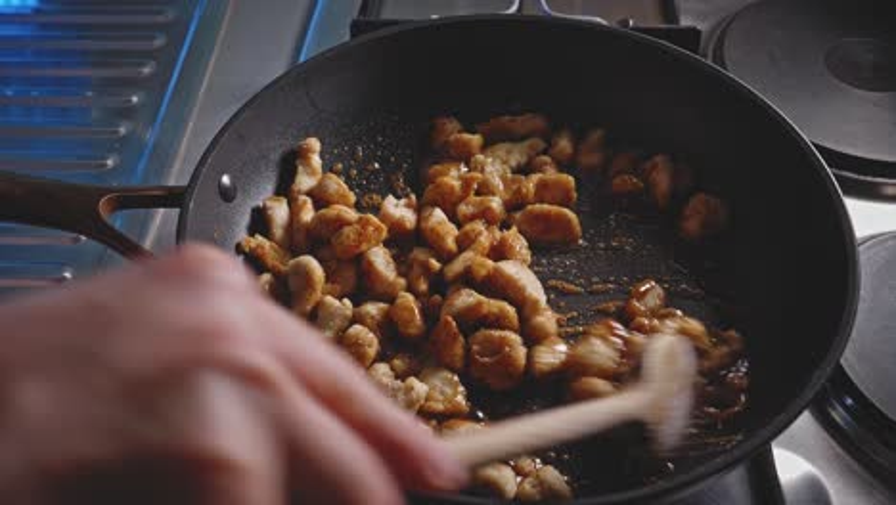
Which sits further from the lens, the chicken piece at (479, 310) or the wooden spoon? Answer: The chicken piece.
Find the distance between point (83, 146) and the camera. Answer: 693 mm.
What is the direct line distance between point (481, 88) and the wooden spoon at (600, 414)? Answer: 251 mm.
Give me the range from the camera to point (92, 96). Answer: 718 mm.
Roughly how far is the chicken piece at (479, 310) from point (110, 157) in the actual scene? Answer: 229 mm.
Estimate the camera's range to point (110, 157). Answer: 683 mm.
